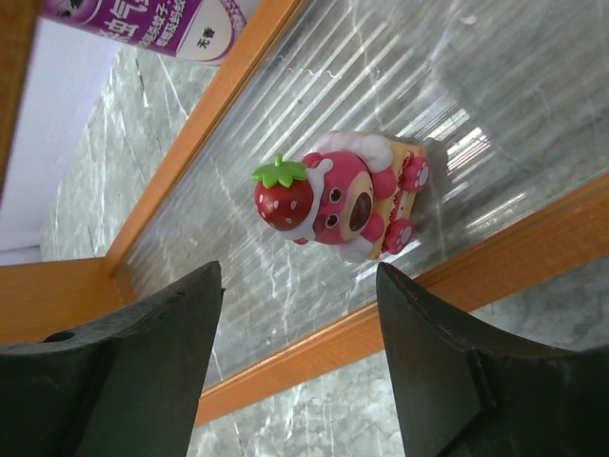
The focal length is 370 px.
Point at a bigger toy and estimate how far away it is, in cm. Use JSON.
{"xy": [345, 199], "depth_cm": 13.2}
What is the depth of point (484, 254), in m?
0.13
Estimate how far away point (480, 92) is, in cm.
14.9
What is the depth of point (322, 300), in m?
0.21
